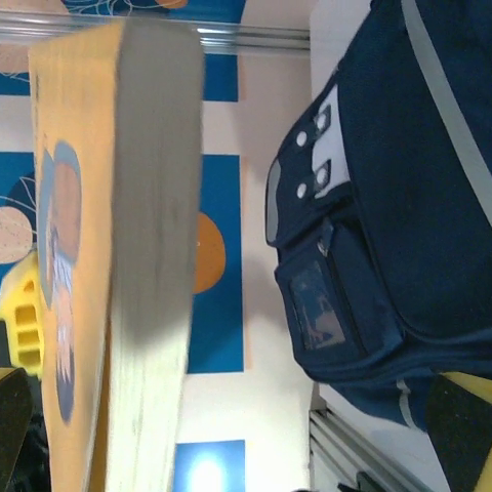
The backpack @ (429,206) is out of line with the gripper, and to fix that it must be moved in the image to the left.
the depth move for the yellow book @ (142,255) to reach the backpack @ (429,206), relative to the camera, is farther
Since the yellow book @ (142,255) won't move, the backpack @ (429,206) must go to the left in the image to meet it.
